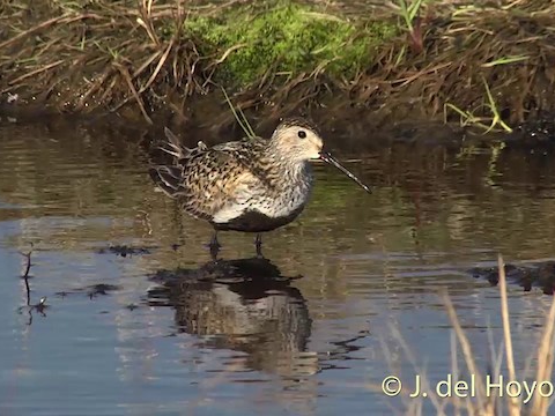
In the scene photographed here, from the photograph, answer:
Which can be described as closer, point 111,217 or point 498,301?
point 498,301

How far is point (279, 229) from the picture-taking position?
12.1 m

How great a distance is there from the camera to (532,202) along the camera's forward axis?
40.9 ft

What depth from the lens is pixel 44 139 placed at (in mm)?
15033

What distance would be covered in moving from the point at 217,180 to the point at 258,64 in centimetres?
394

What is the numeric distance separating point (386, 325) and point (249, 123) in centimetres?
562

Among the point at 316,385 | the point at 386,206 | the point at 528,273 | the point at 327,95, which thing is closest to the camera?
the point at 316,385

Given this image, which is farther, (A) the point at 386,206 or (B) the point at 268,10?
(B) the point at 268,10

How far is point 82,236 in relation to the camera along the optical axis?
38.5ft

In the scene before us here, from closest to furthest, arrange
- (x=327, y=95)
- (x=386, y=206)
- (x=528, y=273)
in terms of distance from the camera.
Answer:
(x=528, y=273), (x=386, y=206), (x=327, y=95)

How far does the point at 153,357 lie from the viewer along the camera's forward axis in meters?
9.07

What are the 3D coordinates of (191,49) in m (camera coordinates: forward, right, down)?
(15.26, -0.70, -1.29)

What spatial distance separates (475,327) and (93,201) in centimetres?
402

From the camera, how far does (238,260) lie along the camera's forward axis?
36.7ft

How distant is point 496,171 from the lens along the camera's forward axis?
44.0 ft

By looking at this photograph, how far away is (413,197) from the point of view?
1274 cm

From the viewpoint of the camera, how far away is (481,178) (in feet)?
43.3

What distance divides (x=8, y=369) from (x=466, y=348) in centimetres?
277

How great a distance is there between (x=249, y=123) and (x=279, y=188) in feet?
12.1

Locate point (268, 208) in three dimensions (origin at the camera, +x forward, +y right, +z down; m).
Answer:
(11.25, -0.05, 0.00)

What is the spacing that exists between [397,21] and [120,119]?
241 cm

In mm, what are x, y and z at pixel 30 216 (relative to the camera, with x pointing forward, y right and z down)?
(12341, -1612, 57)

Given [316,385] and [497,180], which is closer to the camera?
[316,385]
